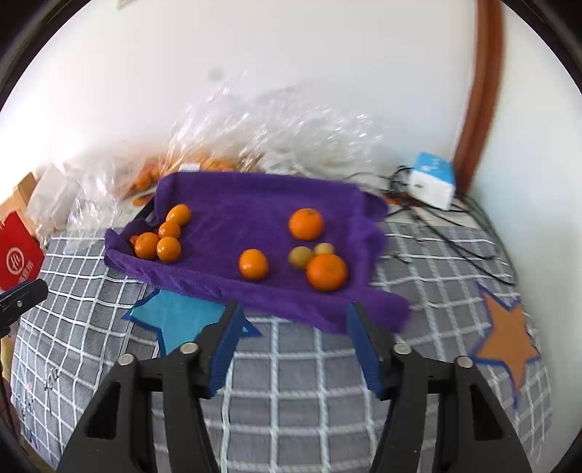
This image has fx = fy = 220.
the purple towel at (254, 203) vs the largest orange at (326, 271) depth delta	11.8 cm
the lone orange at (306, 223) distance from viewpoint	27.2 cm
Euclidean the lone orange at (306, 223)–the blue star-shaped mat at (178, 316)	18.6 cm
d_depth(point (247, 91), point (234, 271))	10.7 cm
